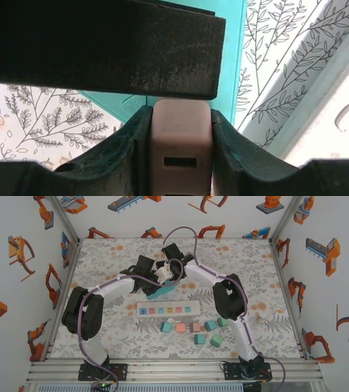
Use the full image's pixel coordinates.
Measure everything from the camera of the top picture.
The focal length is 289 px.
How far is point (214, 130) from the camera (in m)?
0.114
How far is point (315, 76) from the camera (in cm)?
17.1
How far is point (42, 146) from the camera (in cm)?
23.4
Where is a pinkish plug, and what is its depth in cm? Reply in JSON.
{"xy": [179, 156], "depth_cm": 11.1}
